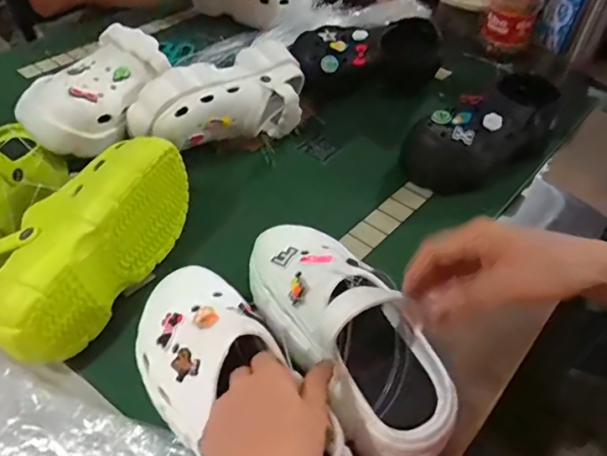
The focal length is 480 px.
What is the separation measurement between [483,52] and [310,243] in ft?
2.699

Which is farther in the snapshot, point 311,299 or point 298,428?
point 311,299

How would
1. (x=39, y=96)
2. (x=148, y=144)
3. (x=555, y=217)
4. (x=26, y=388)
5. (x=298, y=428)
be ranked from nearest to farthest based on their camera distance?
(x=298, y=428)
(x=26, y=388)
(x=148, y=144)
(x=39, y=96)
(x=555, y=217)

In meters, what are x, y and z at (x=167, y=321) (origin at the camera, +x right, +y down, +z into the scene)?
(-0.113, 0.078, 0.398)

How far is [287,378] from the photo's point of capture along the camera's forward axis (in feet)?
1.036

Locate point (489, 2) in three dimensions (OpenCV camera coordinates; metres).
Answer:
(0.387, -0.471, 0.998)

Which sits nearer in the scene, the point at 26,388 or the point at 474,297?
the point at 474,297

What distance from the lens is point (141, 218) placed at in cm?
50.1

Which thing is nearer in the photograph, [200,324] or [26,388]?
[200,324]

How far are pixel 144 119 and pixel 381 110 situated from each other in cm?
42.9

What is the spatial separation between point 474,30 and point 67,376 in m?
1.023

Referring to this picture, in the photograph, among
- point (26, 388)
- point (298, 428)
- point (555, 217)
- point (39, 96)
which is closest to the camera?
point (298, 428)

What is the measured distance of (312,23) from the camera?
1036 millimetres

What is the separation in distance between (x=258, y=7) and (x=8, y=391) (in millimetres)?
863

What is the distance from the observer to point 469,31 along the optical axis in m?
1.063

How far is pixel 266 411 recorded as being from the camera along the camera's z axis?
290mm

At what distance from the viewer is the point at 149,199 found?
0.506 meters

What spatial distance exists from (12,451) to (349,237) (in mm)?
404

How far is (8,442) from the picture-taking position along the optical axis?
41.1 cm

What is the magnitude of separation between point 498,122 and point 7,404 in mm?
664

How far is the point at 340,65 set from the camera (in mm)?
776

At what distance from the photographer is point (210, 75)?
0.658 metres

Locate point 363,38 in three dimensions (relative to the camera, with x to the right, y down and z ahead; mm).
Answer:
(99, -312, 787)
